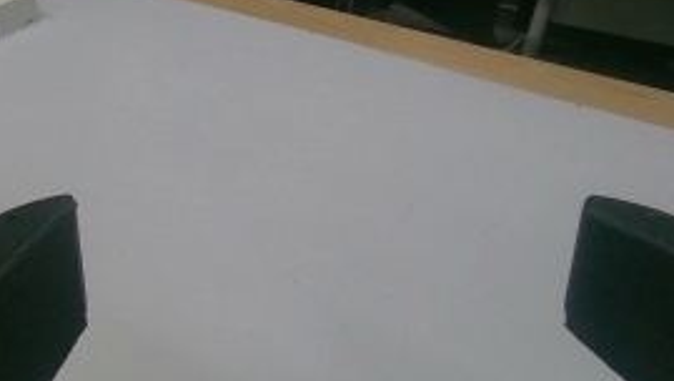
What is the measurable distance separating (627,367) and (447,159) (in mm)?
226

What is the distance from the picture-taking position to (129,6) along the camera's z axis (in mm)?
463

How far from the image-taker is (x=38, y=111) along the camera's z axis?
1.048ft

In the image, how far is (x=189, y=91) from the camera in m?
0.350

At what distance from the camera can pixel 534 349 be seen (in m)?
0.218

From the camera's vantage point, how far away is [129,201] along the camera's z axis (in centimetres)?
26.1

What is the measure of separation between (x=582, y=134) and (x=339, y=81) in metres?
0.151

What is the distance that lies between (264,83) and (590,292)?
0.975 ft

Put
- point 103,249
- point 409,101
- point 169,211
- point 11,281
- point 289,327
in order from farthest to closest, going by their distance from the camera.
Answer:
point 409,101 → point 169,211 → point 103,249 → point 289,327 → point 11,281

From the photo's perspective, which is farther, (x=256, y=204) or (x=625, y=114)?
(x=625, y=114)

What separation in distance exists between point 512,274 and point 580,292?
0.154 metres

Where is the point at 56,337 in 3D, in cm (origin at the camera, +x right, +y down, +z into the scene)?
(-4.1, 2.2, 7.6)

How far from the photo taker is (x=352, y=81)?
14.75 inches

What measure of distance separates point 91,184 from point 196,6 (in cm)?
25.7

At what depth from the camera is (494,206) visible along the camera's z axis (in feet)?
0.929

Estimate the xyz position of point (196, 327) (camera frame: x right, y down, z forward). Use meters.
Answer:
(-0.055, 0.054, 0.209)

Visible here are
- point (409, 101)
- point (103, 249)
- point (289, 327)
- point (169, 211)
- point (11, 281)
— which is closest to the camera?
point (11, 281)

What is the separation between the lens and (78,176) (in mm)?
274

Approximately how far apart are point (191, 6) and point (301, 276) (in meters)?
0.330

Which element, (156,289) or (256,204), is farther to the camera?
(256,204)

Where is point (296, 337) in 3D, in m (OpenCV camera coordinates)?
(-0.016, 0.056, 0.210)

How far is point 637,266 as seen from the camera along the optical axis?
0.088 metres

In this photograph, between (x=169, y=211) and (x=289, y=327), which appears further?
(x=169, y=211)
